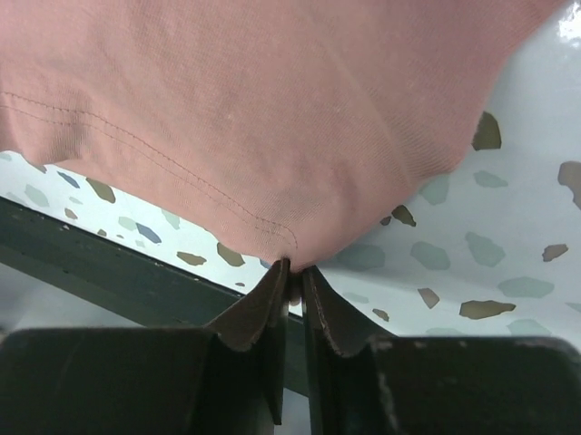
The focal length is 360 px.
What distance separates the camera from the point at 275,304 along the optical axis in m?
0.102

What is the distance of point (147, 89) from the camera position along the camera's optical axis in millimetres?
110

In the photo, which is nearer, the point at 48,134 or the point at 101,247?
the point at 48,134

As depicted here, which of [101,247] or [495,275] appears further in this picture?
[101,247]

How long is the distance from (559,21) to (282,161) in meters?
0.073

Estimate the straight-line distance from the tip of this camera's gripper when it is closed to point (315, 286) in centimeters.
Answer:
3.8

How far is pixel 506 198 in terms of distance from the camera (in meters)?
0.097

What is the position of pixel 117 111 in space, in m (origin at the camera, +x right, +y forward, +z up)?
(-0.064, 0.125, 0.039)

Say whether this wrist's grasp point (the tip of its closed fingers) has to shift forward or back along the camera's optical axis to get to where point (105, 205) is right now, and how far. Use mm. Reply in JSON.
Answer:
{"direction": "forward", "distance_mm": 35}

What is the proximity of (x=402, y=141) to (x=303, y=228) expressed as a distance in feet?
0.168

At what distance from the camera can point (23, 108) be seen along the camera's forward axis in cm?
13.6

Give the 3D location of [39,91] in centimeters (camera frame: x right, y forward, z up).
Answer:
(-9.5, 12.9, 4.8)

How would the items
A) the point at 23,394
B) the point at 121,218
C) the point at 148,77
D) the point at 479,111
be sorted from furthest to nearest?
the point at 121,218, the point at 148,77, the point at 479,111, the point at 23,394

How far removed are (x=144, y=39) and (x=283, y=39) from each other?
41 mm

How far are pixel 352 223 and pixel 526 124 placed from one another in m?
0.056

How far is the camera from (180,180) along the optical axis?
140 mm

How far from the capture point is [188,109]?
111 millimetres

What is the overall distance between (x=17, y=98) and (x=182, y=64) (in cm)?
8.3

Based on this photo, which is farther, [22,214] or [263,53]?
[22,214]

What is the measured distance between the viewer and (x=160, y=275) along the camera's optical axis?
218 millimetres

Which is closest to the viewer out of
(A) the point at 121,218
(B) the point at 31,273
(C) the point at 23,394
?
(C) the point at 23,394

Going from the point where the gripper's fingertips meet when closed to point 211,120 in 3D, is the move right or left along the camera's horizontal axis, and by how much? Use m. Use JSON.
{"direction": "left", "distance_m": 0.026}

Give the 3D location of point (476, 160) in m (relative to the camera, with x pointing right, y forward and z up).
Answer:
(0.047, 0.093, 0.016)

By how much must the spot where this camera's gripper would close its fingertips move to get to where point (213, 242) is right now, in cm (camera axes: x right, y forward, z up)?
(-3.9, 2.1, 0.9)

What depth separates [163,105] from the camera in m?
0.113

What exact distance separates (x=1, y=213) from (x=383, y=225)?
0.850ft

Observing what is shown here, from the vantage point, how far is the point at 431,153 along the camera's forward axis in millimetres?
90
